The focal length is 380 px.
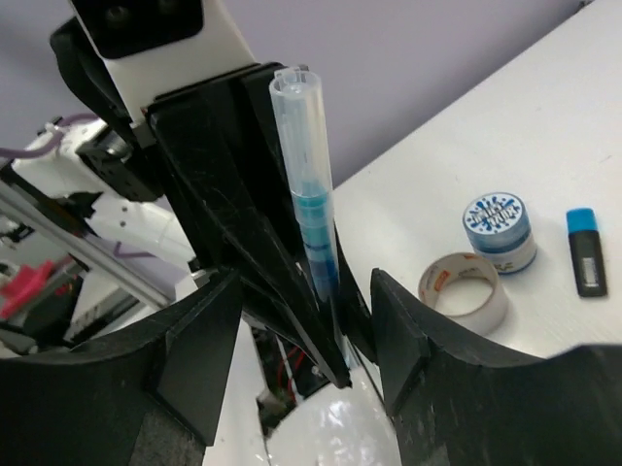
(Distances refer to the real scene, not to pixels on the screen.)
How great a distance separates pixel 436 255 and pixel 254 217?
15.50 inches

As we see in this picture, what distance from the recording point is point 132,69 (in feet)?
0.485

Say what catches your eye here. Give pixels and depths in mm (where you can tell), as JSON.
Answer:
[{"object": "pen", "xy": [311, 194], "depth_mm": 96}, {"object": "grey tape ring", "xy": [466, 291]}, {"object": "blue-capped highlighter", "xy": [585, 262], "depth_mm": 376}]

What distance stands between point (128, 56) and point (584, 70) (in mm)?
670

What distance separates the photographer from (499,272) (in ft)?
1.401

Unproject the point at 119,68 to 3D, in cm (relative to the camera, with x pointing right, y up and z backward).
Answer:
(-7.8, 6.3, -14.6)

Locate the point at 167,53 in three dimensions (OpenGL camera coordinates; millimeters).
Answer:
(-60, 70, -149)

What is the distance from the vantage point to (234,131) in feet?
0.510

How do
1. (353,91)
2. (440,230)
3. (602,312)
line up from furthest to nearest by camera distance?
1. (353,91)
2. (440,230)
3. (602,312)

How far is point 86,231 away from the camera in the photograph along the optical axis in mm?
469

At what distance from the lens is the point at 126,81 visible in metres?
0.150

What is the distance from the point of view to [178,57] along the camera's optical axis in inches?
5.95

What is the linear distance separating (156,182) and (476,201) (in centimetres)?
33.3

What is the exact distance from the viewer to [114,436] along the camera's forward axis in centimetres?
6.3

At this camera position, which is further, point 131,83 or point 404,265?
point 404,265

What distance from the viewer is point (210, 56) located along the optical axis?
15.5 centimetres

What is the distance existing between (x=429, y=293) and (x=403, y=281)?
2.40 inches

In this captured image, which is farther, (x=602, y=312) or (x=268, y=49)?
(x=268, y=49)
